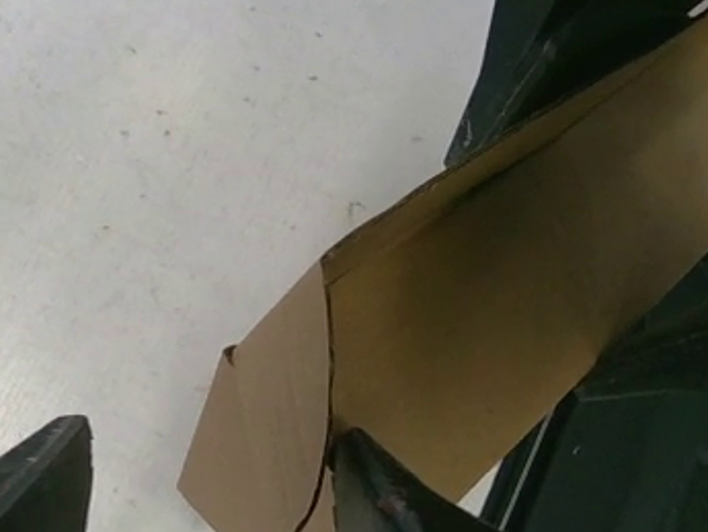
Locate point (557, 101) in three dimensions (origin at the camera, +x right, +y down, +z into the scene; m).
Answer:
(0.040, -0.032, 0.172)

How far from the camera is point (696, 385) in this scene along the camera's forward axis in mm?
159

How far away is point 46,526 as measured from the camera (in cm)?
10.7

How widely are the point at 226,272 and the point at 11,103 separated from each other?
0.367 ft

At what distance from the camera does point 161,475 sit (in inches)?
11.87

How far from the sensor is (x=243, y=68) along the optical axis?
0.358 meters

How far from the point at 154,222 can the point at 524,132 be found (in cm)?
19.6

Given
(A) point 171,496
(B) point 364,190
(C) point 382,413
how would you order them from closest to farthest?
1. (C) point 382,413
2. (A) point 171,496
3. (B) point 364,190

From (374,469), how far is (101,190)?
0.241 meters

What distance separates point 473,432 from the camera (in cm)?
15.8

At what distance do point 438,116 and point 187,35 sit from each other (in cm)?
11.7

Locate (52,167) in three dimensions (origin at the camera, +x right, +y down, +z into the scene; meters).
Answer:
(-0.122, -0.040, 0.320)

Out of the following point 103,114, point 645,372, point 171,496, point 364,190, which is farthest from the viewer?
point 364,190

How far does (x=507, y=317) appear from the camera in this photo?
169 mm

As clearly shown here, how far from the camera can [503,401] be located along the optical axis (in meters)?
0.164

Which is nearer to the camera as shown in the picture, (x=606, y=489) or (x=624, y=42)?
(x=624, y=42)

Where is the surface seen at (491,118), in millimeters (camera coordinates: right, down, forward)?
(28, -30, 179)

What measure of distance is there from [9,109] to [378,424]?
0.243 m

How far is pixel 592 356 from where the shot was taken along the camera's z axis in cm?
17.9

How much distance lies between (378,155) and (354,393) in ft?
0.761

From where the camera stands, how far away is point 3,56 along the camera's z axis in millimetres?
325

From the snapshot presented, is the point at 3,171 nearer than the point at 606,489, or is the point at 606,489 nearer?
the point at 3,171
